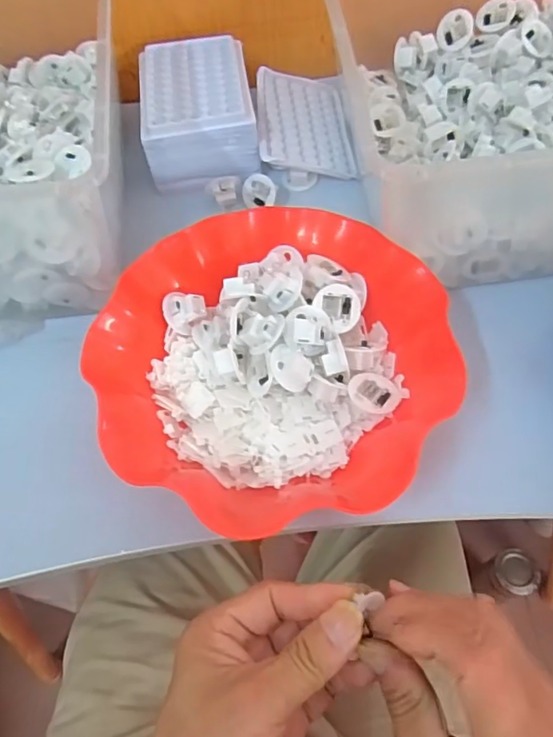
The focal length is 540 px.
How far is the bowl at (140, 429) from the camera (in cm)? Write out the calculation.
Endpoints: (81, 374), (466, 374)
True size: about 25.8 cm
Apparent size = 466 - 81 = 385 px
Depth = focal length * true size / apparent size = 540 * 25.8 / 385 = 36.2 cm
